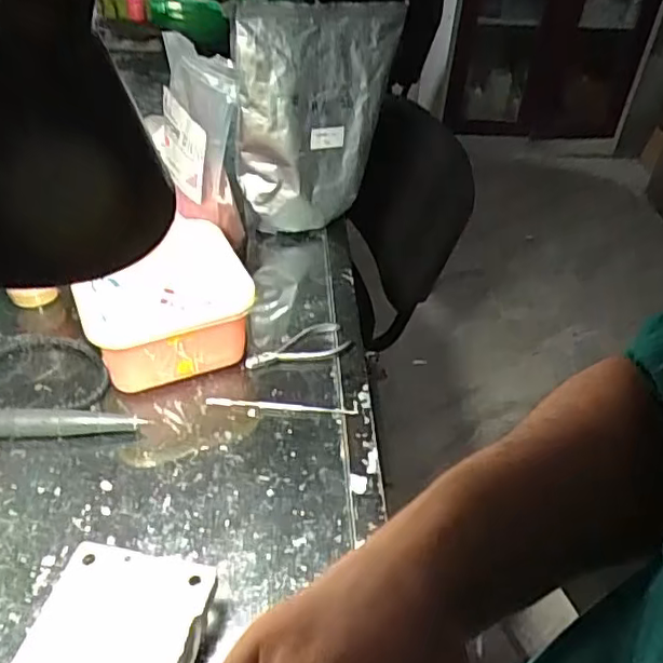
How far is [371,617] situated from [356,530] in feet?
1.344

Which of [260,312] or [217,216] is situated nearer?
[217,216]

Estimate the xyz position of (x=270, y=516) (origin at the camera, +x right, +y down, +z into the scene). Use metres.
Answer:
(-0.056, 0.170, 0.605)

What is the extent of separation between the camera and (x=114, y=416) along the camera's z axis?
2.195 feet

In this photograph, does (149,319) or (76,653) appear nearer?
(76,653)

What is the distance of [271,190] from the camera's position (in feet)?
2.896

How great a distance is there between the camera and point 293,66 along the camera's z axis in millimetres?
790

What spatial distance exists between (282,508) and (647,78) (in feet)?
6.796

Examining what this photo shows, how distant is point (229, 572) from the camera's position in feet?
1.849

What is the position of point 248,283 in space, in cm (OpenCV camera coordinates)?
(-8.8, -5.1, 69.9)

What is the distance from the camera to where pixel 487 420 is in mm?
1746

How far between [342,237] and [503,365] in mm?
1078

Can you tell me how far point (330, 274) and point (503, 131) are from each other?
200.7cm

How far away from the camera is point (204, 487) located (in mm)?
624

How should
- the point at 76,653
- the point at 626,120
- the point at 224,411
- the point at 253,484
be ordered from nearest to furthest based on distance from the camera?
the point at 76,653, the point at 253,484, the point at 224,411, the point at 626,120

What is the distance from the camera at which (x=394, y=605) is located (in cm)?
20.4

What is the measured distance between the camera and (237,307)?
680mm

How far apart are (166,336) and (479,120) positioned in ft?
7.202

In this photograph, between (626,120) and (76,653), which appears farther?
(626,120)

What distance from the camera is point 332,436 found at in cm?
67.5

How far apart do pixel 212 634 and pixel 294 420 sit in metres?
0.228

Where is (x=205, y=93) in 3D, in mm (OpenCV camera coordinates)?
(-140, -265, 733)

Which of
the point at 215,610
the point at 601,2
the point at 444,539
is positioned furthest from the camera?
the point at 601,2
